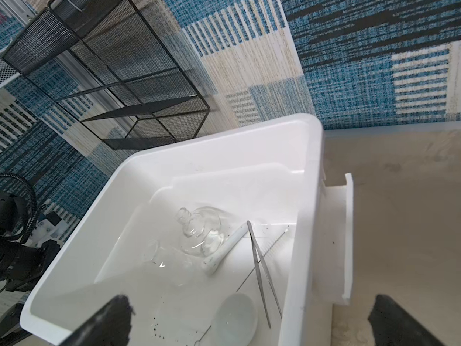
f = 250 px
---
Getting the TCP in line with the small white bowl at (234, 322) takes 2.0 cm to the left and 22.8 cm down.
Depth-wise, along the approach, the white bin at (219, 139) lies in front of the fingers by 24.3 cm.
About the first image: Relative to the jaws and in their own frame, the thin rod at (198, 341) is 7.0 cm to the left, 26.3 cm down and 14.6 cm forward.
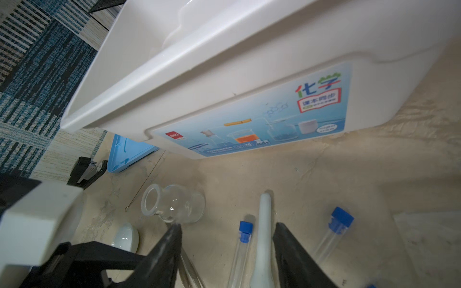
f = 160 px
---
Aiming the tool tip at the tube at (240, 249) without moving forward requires 1.7 cm to the right and 10.7 cm down.
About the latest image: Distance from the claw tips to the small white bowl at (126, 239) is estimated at 28.6 cm.
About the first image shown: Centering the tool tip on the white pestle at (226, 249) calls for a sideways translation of 3.7 cm to the left.
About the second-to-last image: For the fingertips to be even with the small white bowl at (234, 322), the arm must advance 14.8 cm.
